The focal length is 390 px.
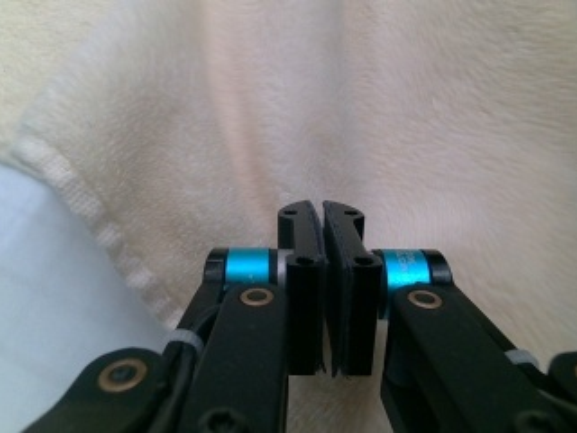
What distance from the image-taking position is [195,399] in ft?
0.162

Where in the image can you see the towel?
(401,136)

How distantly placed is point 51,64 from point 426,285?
0.179 metres

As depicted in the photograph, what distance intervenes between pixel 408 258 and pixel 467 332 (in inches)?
0.93

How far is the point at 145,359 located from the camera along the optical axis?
57 millimetres

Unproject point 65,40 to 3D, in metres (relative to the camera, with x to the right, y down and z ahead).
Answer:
(-0.101, -0.080, 0.175)

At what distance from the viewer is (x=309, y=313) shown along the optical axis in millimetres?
82

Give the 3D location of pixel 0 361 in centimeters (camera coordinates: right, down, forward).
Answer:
(-8.6, 4.4, 11.4)

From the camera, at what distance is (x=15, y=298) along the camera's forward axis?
0.402ft

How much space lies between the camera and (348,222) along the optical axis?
96 mm

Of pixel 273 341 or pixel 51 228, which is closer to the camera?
pixel 273 341

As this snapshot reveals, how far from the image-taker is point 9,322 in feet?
0.392

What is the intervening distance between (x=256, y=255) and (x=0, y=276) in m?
0.097

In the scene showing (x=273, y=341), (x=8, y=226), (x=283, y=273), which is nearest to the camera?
(x=273, y=341)

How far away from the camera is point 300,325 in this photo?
3.25 inches

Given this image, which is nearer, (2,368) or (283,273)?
(283,273)

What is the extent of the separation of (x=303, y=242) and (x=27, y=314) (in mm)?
95

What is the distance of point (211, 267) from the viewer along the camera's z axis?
0.273 feet
